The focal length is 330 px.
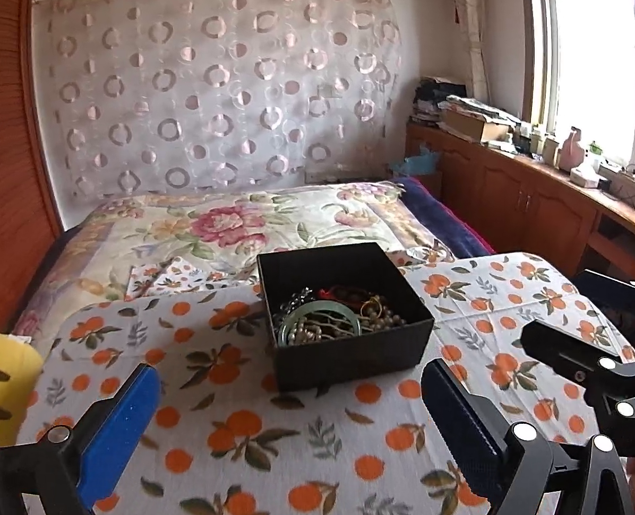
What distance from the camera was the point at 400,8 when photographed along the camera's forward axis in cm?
171.5

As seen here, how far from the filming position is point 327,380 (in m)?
0.248

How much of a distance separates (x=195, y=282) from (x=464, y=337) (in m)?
0.687

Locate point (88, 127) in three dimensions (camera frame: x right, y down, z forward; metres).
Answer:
(-1.410, -0.845, 1.559)

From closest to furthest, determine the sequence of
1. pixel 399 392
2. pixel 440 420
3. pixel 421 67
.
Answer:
1. pixel 440 420
2. pixel 399 392
3. pixel 421 67

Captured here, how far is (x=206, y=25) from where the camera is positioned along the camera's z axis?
1.500 meters

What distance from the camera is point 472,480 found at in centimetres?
6.6

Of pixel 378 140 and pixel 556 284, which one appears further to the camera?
pixel 378 140

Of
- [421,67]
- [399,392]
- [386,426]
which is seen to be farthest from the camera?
[421,67]

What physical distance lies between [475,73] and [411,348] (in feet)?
7.146

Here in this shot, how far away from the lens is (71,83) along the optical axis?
1371 mm

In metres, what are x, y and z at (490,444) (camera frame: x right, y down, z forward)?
(0.045, 0.045, 0.063)

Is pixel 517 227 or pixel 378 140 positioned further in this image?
pixel 378 140

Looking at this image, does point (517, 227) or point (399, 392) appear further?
point (517, 227)

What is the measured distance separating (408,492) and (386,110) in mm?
2265

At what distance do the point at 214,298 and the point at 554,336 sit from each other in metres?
0.319

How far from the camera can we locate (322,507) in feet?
0.541

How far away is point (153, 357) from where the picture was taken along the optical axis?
268 millimetres

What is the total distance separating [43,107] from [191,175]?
1.178 meters

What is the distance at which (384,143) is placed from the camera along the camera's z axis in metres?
2.172

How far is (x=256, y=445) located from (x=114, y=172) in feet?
6.945

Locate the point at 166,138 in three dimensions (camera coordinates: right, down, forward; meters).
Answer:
(-0.922, -0.753, 1.780)

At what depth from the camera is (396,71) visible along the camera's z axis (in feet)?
6.350
